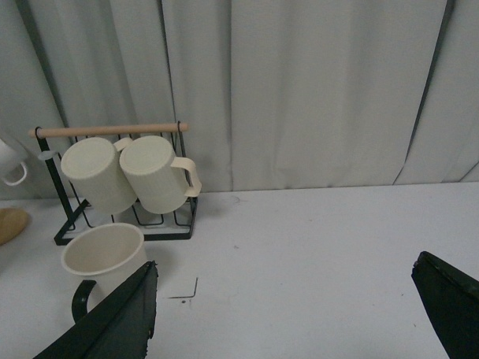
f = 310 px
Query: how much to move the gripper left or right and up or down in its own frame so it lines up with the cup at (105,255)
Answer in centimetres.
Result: left by 20.3; down by 21.9
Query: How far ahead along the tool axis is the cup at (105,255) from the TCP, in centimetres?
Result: 25.0
